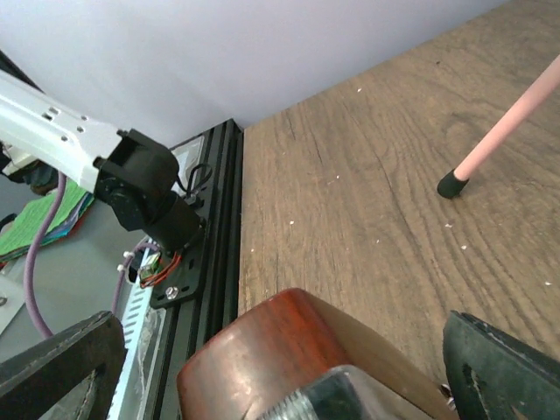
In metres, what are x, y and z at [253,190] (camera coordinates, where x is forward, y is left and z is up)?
(0.476, 0.035, 0.027)

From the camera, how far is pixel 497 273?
0.832 ft

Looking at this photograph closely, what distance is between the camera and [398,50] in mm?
605

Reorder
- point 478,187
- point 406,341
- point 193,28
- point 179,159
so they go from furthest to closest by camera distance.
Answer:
point 179,159 > point 193,28 > point 478,187 > point 406,341

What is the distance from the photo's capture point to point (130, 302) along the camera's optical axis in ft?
1.418

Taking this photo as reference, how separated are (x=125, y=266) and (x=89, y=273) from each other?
0.322 ft

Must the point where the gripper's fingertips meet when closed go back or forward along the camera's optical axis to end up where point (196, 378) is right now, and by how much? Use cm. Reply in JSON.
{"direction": "back", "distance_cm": 2.1}

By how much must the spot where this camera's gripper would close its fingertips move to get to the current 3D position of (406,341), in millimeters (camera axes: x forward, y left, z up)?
(157, -93, -63)

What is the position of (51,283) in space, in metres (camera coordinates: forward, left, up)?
(0.571, 0.384, -0.124)

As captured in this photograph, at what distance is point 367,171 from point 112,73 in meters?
0.503

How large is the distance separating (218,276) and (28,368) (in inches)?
12.98

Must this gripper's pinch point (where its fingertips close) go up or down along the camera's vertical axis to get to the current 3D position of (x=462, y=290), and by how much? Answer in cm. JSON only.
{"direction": "down", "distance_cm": 2.6}

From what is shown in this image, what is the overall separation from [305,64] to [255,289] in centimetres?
44.1

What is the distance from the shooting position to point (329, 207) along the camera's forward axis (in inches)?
15.10

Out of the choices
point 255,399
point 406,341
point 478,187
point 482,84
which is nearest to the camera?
point 255,399

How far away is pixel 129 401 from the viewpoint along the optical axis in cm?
32.9

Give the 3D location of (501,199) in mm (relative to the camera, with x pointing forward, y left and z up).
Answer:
(291, -193, 9)

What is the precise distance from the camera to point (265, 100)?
2.166ft

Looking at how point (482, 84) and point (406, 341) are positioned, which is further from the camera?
point (482, 84)

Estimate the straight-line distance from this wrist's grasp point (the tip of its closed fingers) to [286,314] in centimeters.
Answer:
2.2

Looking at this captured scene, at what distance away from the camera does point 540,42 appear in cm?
40.6

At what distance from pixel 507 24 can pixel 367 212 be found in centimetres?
35.4

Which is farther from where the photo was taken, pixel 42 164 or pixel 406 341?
pixel 42 164

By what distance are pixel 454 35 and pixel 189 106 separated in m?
0.468

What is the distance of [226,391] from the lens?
0.221 feet

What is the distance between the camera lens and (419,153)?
1.229 feet
